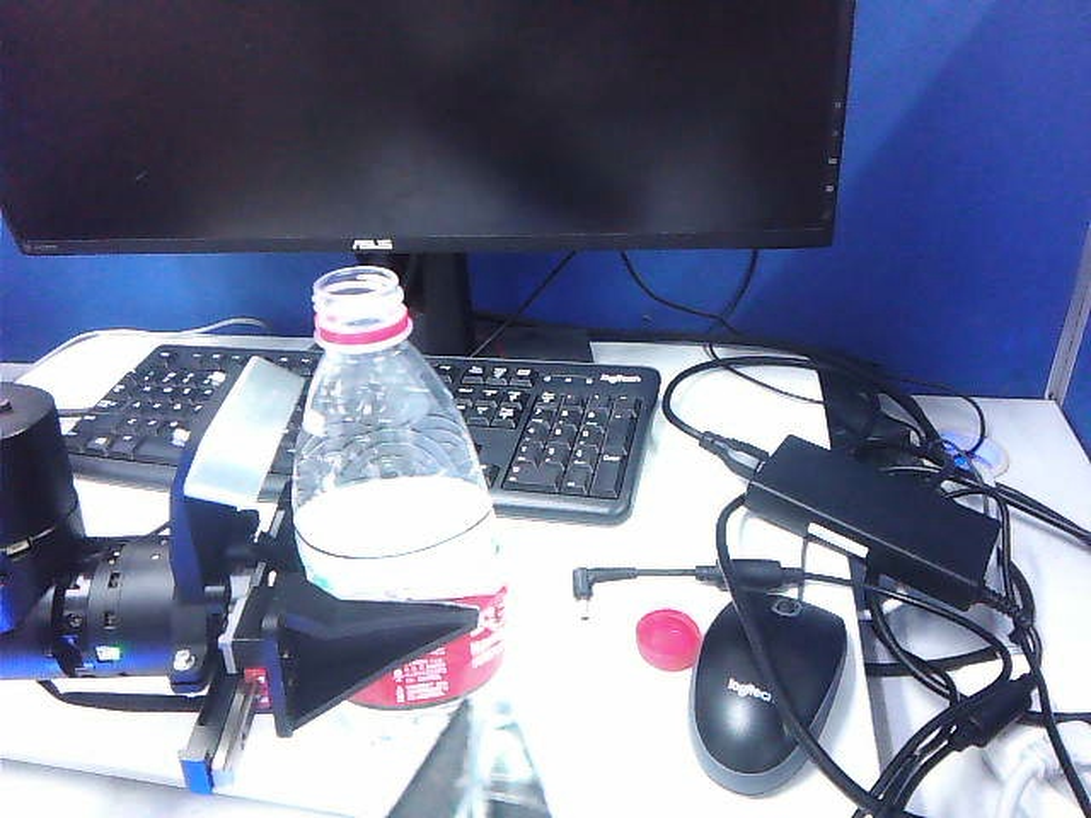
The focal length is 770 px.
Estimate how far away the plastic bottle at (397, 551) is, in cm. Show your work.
Actual size ≈ 16.8 cm
Edge pixels: (356, 268), (420, 705)
Size in the image = √((420 - 356)² + (705 - 268)²) = 442 px
Distance from the camera = focal length × actual size / size in the image = 770 × 16.8 / 442 = 29.3 cm
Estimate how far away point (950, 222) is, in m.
0.61
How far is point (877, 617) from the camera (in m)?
0.45
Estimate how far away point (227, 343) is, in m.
0.77
